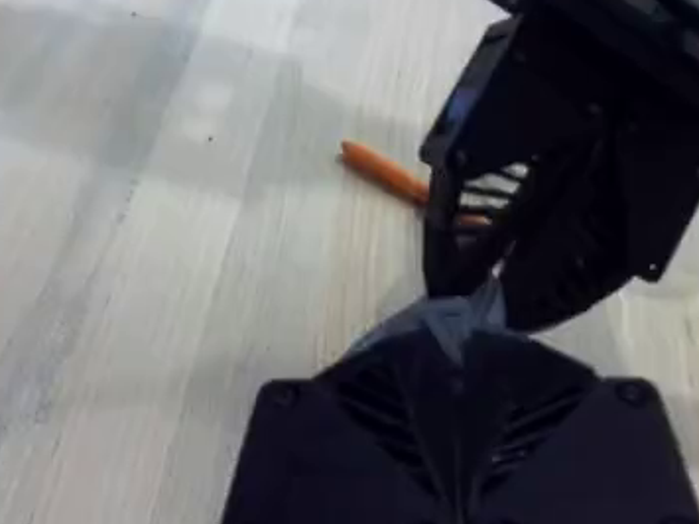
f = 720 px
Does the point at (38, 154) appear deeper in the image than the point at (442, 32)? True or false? false
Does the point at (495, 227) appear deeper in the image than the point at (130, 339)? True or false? false
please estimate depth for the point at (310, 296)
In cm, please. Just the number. 33.0
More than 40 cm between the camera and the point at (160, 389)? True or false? false
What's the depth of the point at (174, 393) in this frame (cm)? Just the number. 29.5
